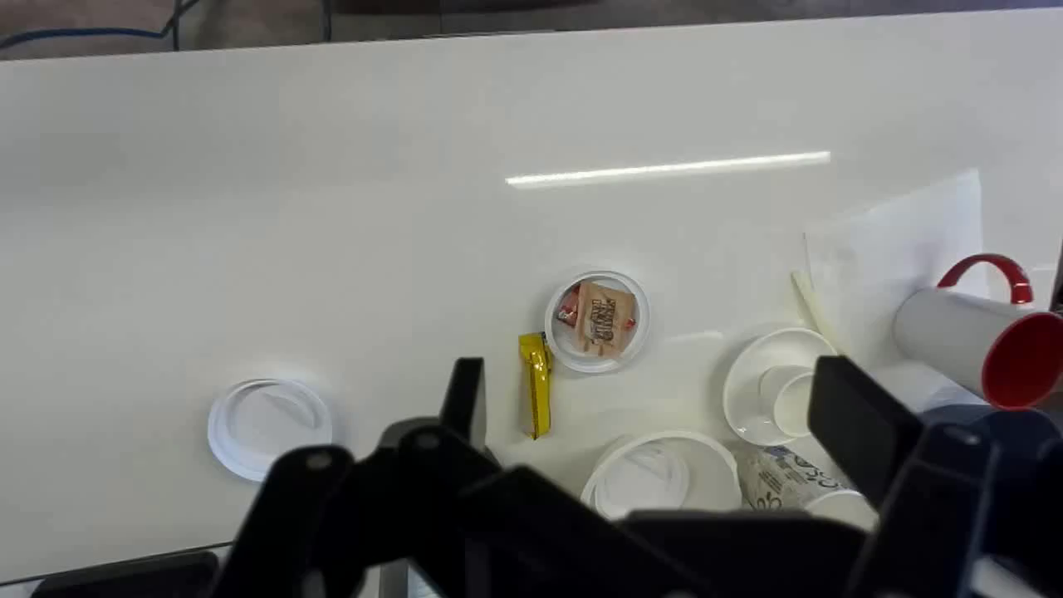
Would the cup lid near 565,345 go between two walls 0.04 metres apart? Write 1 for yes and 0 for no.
0
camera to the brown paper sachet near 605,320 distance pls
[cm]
about 50.9 centimetres
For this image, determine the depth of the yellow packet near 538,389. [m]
about 0.523 metres
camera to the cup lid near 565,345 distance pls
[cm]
about 53.3 centimetres
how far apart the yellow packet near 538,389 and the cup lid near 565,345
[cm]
about 4.5 centimetres
